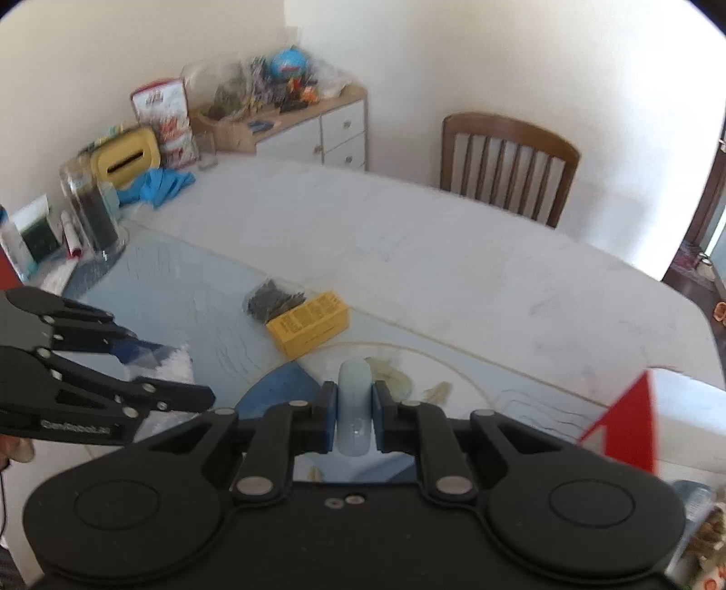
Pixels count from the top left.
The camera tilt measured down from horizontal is 44°.
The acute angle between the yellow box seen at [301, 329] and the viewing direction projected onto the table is 53°.
